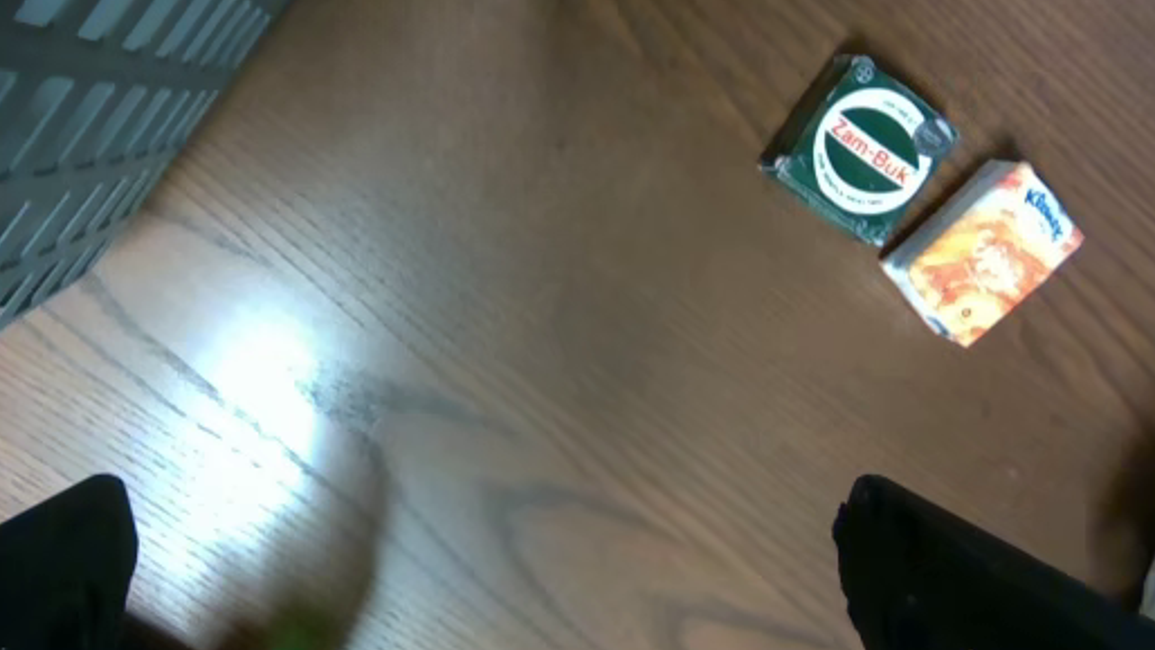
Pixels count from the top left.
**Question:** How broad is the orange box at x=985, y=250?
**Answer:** The orange box at x=985, y=250 is roughly 7.5 centimetres across.

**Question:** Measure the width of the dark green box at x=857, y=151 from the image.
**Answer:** In reality, the dark green box at x=857, y=151 is 6.6 centimetres wide.

